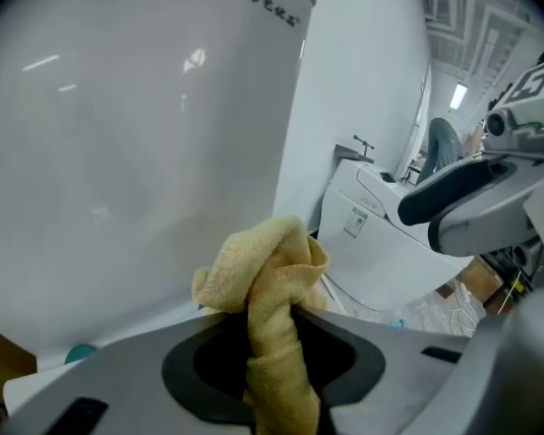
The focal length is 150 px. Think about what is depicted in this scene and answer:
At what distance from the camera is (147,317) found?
11.1cm

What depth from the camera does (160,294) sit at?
0.375ft

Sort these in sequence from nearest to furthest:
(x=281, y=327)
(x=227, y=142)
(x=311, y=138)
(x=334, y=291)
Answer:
(x=281, y=327)
(x=227, y=142)
(x=311, y=138)
(x=334, y=291)

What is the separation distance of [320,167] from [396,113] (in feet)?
3.412

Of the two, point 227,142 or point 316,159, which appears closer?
point 227,142

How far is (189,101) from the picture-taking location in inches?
2.81

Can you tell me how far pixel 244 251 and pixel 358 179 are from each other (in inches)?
22.55

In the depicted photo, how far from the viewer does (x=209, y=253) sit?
0.451ft

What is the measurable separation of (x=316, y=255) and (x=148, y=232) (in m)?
0.120

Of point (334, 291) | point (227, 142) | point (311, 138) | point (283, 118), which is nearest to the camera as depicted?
point (227, 142)

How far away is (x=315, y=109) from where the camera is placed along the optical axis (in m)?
0.433

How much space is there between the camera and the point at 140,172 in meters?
0.072

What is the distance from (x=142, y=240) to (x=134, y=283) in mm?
43

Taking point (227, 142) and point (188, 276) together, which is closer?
point (227, 142)

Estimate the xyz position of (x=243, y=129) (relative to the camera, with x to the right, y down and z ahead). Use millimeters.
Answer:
(-20, -64, 104)

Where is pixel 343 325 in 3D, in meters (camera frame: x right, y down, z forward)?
(0.033, 0.049, 0.057)

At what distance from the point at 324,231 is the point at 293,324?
2.112 ft

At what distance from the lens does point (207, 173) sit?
10.3 centimetres

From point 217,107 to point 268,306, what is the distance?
0.123m

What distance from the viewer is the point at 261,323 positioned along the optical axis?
0.071 m

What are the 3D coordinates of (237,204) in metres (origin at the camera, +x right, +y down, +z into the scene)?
(-0.031, -0.012, 0.135)

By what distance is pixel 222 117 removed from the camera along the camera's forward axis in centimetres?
9.0

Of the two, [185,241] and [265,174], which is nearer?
[185,241]
